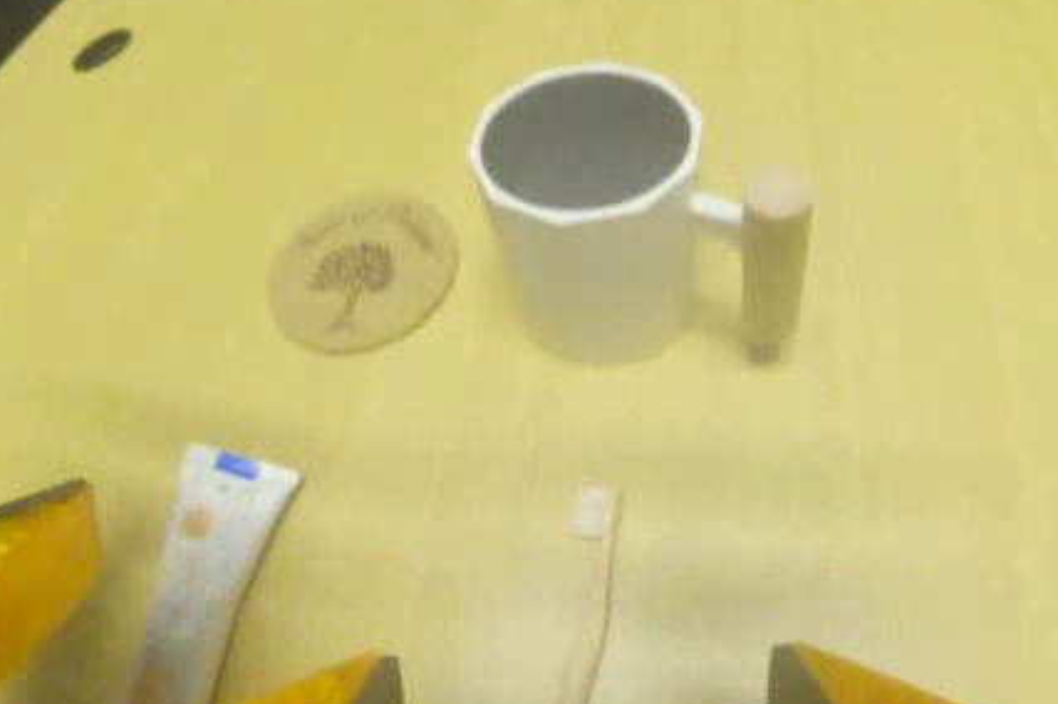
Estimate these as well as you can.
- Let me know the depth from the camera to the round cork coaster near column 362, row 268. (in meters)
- 0.337 meters.
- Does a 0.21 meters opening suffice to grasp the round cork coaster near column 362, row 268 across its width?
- Yes.
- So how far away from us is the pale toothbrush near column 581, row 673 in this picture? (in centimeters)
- 24.3 centimeters.
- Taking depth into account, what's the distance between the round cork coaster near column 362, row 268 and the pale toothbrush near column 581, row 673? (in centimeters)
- 20.5 centimeters.
